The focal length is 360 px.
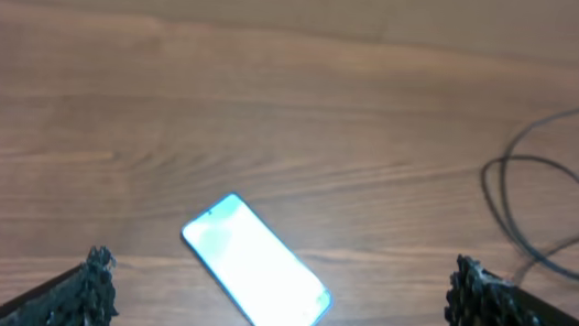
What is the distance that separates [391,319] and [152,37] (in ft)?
1.61

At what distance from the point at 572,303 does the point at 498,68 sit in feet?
1.38

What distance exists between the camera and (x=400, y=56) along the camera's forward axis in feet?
2.04

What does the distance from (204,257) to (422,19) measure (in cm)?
52.4

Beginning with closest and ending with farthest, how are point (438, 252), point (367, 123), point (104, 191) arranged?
point (104, 191), point (438, 252), point (367, 123)

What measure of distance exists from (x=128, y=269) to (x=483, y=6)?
66.1 cm

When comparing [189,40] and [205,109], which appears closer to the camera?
[205,109]

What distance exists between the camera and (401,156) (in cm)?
50.0

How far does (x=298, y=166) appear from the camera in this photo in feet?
1.49

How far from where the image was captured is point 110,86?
462 mm

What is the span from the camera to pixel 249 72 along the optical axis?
527 millimetres

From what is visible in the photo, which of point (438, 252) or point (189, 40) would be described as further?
point (189, 40)

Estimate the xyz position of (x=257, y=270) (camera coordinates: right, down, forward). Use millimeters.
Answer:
(-33, 109, 366)

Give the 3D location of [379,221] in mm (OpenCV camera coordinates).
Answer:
(108, 71, 436)

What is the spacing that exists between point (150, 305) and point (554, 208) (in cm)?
53.8

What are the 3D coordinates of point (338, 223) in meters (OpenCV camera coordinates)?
(0.057, 0.070, 0.425)

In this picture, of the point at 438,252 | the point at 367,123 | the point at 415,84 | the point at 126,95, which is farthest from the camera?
the point at 415,84

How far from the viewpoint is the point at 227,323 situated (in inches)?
13.48

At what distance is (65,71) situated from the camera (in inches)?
18.12

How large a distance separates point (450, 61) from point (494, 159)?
0.21 meters

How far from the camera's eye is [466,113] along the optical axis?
22.73 inches

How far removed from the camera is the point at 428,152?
51.5 centimetres
